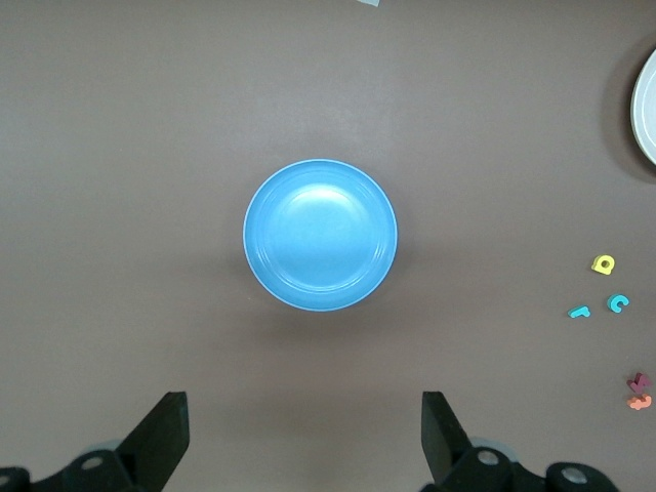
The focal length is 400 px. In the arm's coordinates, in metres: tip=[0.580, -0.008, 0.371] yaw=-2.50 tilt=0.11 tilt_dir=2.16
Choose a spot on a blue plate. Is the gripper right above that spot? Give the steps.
Blue plate: at (320, 224)
Going straight down, the gripper lands at: (325, 241)
Error right in the image ~ -0.006 m
Error up in the image ~ 0.022 m
Image right, in the arm's axes = (cos(yaw), sin(yaw)) = (cos(-2.50), sin(-2.50)) = (-0.801, -0.598)
Image up, in the arm's axes = (-sin(yaw), cos(yaw)) = (0.598, -0.801)
Move = error right * image right + error up * image up = -0.006 * (-0.801, -0.598) + 0.022 * (0.598, -0.801) = (0.018, -0.014) m
Target = tip + move = (0.580, -0.008) + (0.018, -0.014) = (0.598, -0.022) m
Distance to move = sqrt(0.018**2 + (-0.014)**2) = 0.023 m
Lined up (within 0.02 m)? 0.023 >= 0.02, so no
